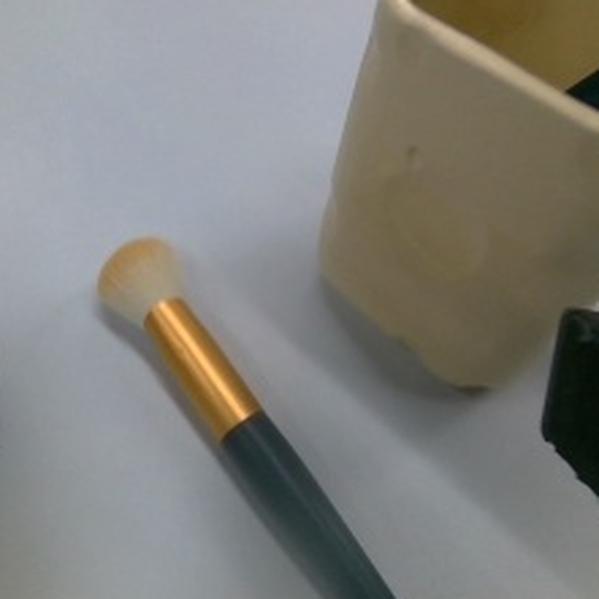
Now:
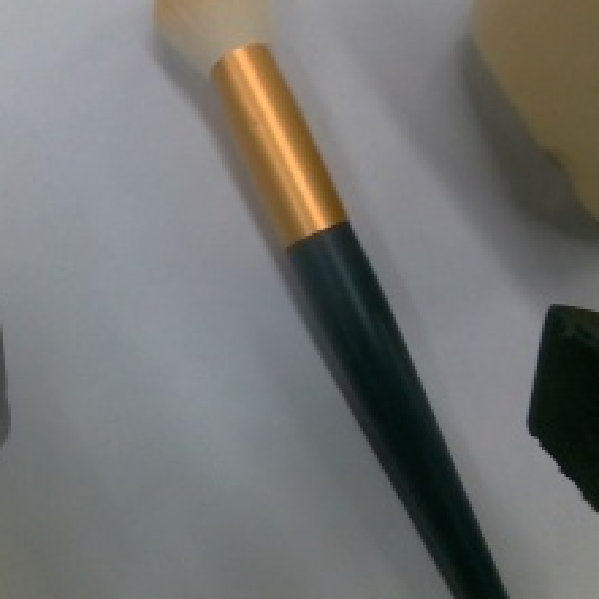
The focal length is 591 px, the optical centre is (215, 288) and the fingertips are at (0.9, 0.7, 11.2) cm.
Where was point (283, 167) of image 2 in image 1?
[206, 378]
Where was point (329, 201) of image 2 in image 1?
[245, 398]
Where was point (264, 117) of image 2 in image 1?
[187, 346]
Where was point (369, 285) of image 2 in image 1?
[287, 453]
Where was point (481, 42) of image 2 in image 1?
[328, 275]
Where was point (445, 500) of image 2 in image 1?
out of view
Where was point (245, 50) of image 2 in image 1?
[166, 302]
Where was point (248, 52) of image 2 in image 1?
[168, 304]
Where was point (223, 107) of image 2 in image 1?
[156, 345]
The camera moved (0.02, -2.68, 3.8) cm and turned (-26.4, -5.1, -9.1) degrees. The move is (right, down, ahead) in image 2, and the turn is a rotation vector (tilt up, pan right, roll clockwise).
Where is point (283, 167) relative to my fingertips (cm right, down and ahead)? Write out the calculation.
Same point in image 1: (206, 378)
Lens distortion: small
Corrected for the turn = (206, 378) rotated by (26.4, 5.1, 9.1) degrees = (268, 102)
Parallax in y = 102 - 167 = -65 px
Pixels from centre = 102 - 288 = -186 px
Depth = (focal length · move down - pixels from centre · move ahead) / parallax = (591 · (-2.68) - (-186) · 3.8) / (-65) = (-1583.88 - (-706.8)) / (-65) = -877.08 / (-65) = 13.5 cm
Right of the camera = (x - centre x) · depth / focal length = (283 - 215) · 13.5 / 591 = 1.6 cm
Down from the camera = (y - centre y) · depth / focal length = (167 - 288) · 13.5 / 591 = -2.8 cm
Offset = (right, down, depth) - fingertips = (1.6, -2.8, 13.5) - (0.9, 0.7, 11.2) = (0.7, -3.5, 2.3) cm
If I closed now, would that point be between the fingertips? no
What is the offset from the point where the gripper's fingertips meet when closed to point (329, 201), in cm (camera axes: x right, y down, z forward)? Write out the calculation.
Same point in image 1: (245, 398)
Lens distortion: small
Corrected for the turn = (245, 398) rotated by (26.4, 5.1, 9.1) degrees = (304, 129)
Parallax in y = 129 - 201 = -72 px
Pixels from centre = 129 - 288 = -159 px
Depth = (focal length · move down - pixels from centre · move ahead) / parallax = (591 · (-2.68) - (-159) · 3.8) / (-72) = (-1583.88 - (-604.2)) / (-72) = -979.68 / (-72) = 13.6 cm
Right of the camera = (x - centre x) · depth / focal length = (329 - 215) · 13.6 / 591 = 2.6 cm
Down from the camera = (y - centre y) · depth / focal length = (201 - 288) · 13.6 / 591 = -2.0 cm
Offset = (right, down, depth) - fingertips = (2.6, -2.0, 13.6) - (0.9, 0.7, 11.2) = (1.7, -2.7, 2.4) cm
If I closed now, would that point be between the fingertips? no
